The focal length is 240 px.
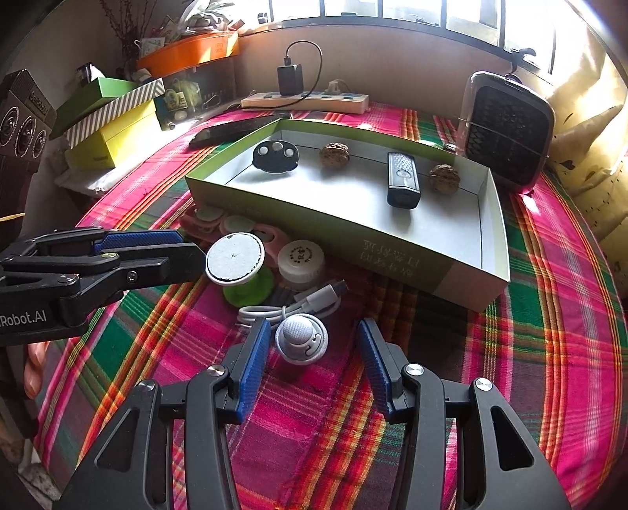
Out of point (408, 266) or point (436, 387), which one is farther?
point (408, 266)

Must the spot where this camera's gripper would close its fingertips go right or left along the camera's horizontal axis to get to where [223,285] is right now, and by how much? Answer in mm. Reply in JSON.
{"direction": "left", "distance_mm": 45}

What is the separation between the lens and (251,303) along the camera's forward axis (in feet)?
0.441

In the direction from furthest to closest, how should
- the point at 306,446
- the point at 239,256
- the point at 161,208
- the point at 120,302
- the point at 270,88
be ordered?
the point at 270,88 → the point at 161,208 → the point at 120,302 → the point at 239,256 → the point at 306,446

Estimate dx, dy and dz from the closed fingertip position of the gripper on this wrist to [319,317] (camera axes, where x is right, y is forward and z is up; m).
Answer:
(0.003, -0.001, 0.007)

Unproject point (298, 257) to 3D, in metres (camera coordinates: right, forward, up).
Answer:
(-0.008, 0.137, 0.003)

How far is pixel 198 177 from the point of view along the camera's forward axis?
0.184 meters

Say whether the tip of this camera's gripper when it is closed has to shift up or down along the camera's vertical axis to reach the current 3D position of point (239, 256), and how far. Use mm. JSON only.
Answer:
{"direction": "up", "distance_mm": 40}

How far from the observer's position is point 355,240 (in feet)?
0.439

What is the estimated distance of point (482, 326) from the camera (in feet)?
0.395

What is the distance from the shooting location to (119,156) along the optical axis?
331 mm

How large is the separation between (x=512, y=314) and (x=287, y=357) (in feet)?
0.496

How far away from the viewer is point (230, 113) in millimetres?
429

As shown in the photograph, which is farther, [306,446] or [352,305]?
[352,305]

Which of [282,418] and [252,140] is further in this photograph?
[252,140]

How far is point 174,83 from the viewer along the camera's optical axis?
15.57 inches

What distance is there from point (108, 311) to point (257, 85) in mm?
658

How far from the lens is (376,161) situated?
23.4 cm

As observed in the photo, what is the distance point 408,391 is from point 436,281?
0.076 metres

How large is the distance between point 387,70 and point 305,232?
0.507 metres

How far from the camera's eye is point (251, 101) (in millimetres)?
405

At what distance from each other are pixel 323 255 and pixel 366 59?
53.4cm

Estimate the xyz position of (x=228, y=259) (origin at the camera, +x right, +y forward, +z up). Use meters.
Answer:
(-0.044, 0.122, 0.002)

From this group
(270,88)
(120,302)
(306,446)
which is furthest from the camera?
(270,88)

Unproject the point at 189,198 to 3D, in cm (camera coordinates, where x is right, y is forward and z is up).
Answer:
(-12.5, 21.8, 6.6)

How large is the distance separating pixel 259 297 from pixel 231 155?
0.153m

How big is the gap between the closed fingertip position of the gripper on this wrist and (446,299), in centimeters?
8.3
